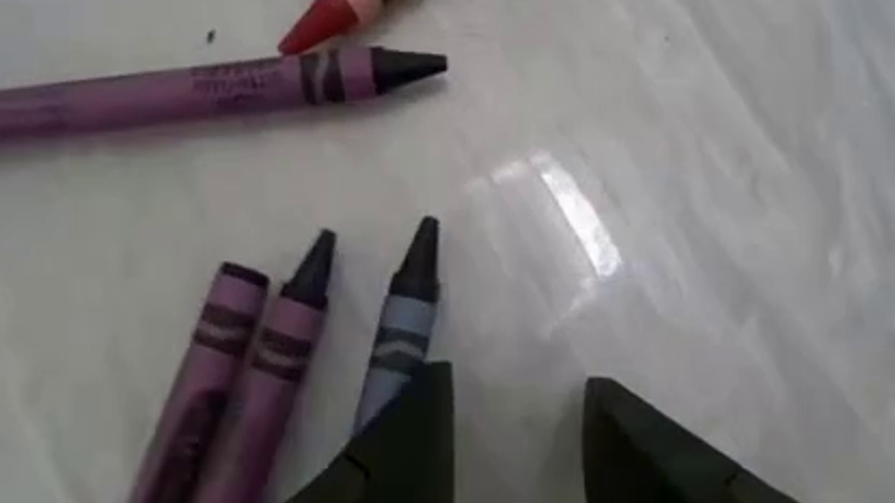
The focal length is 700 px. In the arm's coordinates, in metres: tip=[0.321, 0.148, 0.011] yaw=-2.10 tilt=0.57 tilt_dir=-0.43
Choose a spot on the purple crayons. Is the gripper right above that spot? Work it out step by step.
Purple crayons: pixel (244, 385)
Going straight down, the gripper lands at: (523, 409)
Error right in the picture ≈ -0.041 m
Error up in the picture ≈ 0.003 m
Picture right, in the arm's axes = (cos(yaw), sin(yaw)) = (cos(-2.10), sin(-2.10)) = (-0.505, -0.863)
Picture up, in the arm's axes = (-sin(yaw), cos(yaw)) = (0.863, -0.505)
Move = error right × picture right + error up × picture up = -0.041 × (-0.505, -0.863) + 0.003 × (0.863, -0.505) = (0.023, 0.034) m
Target = tip + move = (0.321, 0.148) + (0.023, 0.034) = (0.344, 0.182) m
Length of the move = √(0.023² + 0.034²) = 0.041 m
Lined up (within 0.02 m)? 0.041 ≥ 0.02, so no
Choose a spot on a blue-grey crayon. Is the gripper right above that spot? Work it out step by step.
Blue-grey crayon: pixel (393, 340)
Going straight down, the gripper lands at: (523, 409)
Error right in the picture ≈ -0.019 m
Error up in the picture ≈ 0.009 m
Picture right, in the arm's axes = (cos(yaw), sin(yaw)) = (cos(-2.10), sin(-2.10)) = (-0.505, -0.863)
Picture up, in the arm's axes = (-sin(yaw), cos(yaw)) = (0.863, -0.505)
Move = error right × picture right + error up × picture up = -0.019 × (-0.505, -0.863) + 0.009 × (0.863, -0.505) = (0.017, 0.012) m
Target = tip + move = (0.321, 0.148) + (0.017, 0.012) = (0.338, 0.160) m
Length of the move = √(0.017² + 0.012²) = 0.021 m
Lined up (within 0.02 m)? 0.021 ≥ 0.02, so no
